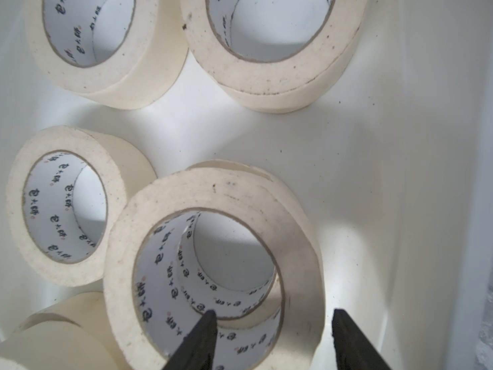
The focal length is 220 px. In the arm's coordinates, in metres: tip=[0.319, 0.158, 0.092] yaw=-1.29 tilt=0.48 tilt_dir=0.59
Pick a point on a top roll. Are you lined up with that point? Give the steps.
Top roll: pixel (274, 79)
Where the gripper would land: (280, 314)
Gap right in the picture ≈ -0.009 m
Gap up in the picture ≈ 0.115 m
Picture right, in the arm's axes = (cos(yaw), sin(yaw)) = (cos(-1.29), sin(-1.29)) = (0.277, -0.961)
Picture up, in the arm's axes = (-sin(yaw), cos(yaw)) = (0.961, 0.277)
Move = gap right × picture right + gap up × picture up = -0.009 × (0.277, -0.961) + 0.115 × (0.961, 0.277) = (0.108, 0.041) m
Target = tip + move = (0.319, 0.158) + (0.108, 0.041) = (0.427, 0.199) m
Length of the move = √(0.108² + 0.041²) = 0.116 m
Lined up (within 0.02 m)? 0.116 ≥ 0.02, so no
